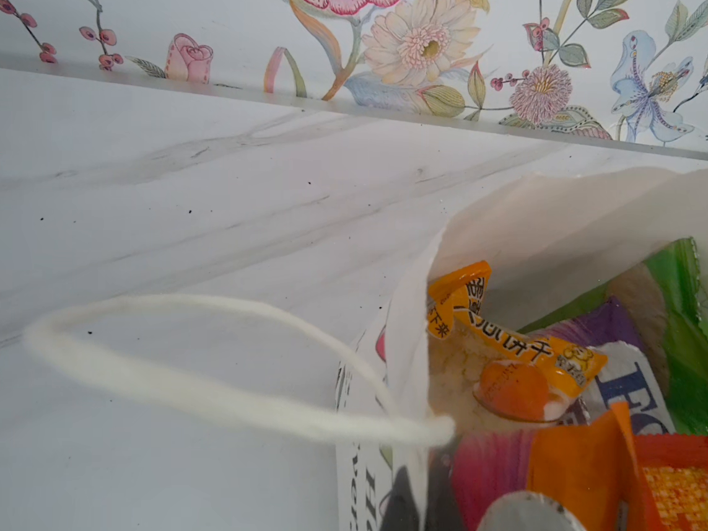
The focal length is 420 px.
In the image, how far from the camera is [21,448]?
0.321 metres

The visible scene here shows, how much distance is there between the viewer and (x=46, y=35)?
0.498 m

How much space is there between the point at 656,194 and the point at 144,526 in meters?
0.354

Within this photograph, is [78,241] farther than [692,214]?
Yes

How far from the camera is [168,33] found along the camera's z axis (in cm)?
49.3

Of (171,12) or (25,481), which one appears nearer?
(25,481)

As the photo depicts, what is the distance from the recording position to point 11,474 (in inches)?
12.35

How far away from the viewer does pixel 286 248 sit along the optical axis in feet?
1.372

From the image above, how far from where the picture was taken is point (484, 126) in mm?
574

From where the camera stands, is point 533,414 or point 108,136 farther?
point 108,136

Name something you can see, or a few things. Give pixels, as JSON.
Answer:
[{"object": "white string handle", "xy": [194, 383]}]

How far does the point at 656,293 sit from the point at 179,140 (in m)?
0.452

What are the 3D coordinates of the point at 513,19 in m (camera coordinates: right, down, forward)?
(0.194, -0.279, 0.473)

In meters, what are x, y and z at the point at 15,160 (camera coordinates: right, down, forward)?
(-0.300, -0.090, 0.432)

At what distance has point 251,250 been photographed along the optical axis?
16.25 inches

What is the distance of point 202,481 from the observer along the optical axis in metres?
0.319

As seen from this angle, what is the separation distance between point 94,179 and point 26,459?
0.226 metres

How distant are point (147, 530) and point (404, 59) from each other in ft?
1.626
